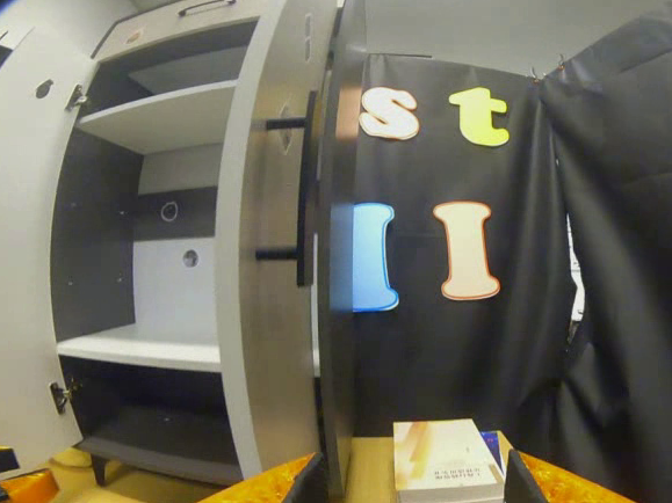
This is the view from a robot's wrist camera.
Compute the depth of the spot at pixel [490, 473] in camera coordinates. Maybe 0.427 meters.
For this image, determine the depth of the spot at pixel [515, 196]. Depth: 0.929 meters.
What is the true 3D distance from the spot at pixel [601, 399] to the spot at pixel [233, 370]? Approximately 0.864 meters.
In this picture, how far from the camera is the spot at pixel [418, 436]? The depth is 0.586 meters.
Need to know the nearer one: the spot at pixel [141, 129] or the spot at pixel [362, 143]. The spot at pixel [141, 129] is the nearer one.
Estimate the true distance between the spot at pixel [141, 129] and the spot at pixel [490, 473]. About 0.939 meters apart.
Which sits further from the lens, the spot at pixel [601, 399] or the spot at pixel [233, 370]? The spot at pixel [601, 399], I'd say.
